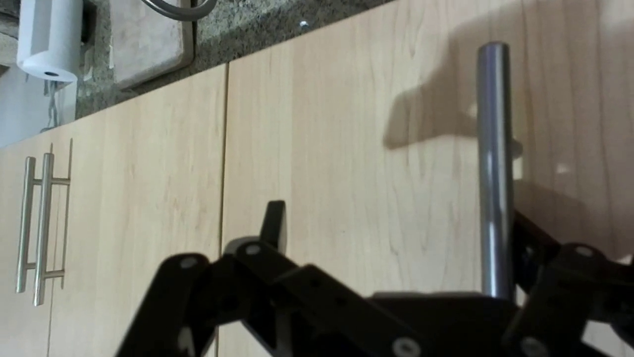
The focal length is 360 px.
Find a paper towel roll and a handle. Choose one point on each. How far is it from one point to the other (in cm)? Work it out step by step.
Paper towel roll: pixel (49, 35), depth ≈ 120.6 cm
Handle: pixel (25, 266), depth ≈ 55.2 cm
Offset across the image ≈ 75.6 cm
Depth offset = 120.6 - 55.2 = 65.4 cm
Distance = √(offset across the image² + depth offset²) = √(75.6² + 65.4²) = 100.0 cm
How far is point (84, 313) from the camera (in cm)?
45.3
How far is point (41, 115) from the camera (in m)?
1.76
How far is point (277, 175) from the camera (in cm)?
25.6
